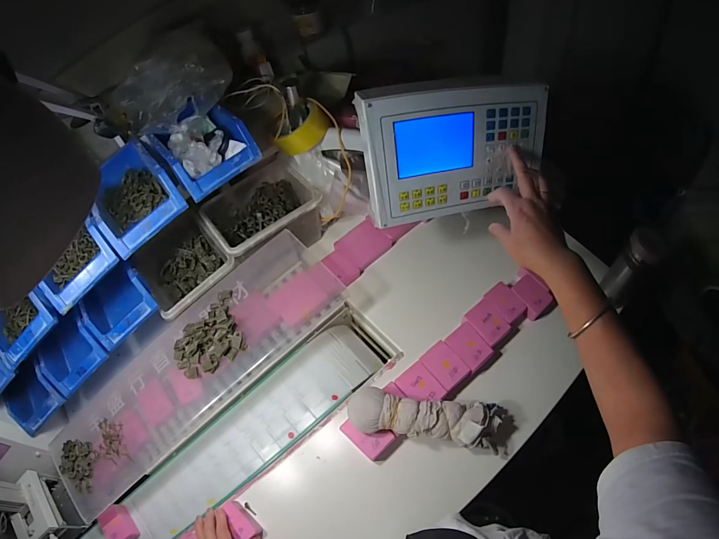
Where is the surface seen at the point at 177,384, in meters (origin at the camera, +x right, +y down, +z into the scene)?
(-0.329, 0.200, 0.618)

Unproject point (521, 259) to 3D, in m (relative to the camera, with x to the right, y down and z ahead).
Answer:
(0.190, -0.014, 0.429)

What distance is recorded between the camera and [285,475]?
3.155 ft

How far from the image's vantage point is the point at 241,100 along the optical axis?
2.250 ft

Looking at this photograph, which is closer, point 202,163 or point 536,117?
point 536,117

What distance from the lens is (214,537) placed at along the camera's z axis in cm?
44.1

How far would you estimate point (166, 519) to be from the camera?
0.50 metres

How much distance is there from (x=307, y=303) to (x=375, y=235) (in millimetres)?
191

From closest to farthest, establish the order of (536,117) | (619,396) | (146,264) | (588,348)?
1. (619,396)
2. (588,348)
3. (536,117)
4. (146,264)

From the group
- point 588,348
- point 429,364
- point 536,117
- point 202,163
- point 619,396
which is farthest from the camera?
point 429,364

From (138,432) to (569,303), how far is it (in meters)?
0.72

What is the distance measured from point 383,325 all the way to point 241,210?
36.4cm

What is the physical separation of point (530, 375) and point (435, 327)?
19.1cm

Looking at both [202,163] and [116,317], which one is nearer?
[202,163]

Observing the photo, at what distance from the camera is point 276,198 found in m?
0.74

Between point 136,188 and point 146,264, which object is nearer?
point 136,188

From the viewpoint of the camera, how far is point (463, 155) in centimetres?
48.0

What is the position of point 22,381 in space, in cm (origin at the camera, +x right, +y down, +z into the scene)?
(-68.8, 20.2, 53.6)

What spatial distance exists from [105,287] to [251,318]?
31.5 centimetres

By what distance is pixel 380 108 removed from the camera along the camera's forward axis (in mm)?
419

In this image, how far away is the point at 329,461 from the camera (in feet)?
3.28

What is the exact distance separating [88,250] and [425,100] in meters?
0.51

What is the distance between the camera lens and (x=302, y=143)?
0.64m
